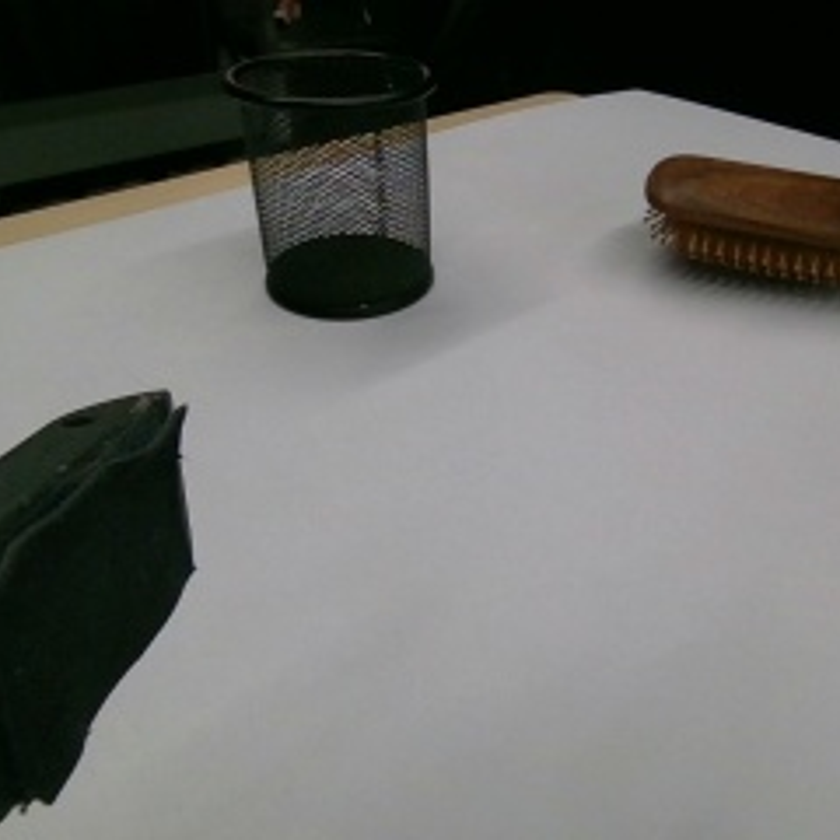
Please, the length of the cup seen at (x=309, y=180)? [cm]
12.5 centimeters
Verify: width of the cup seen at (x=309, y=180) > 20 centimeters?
Nope
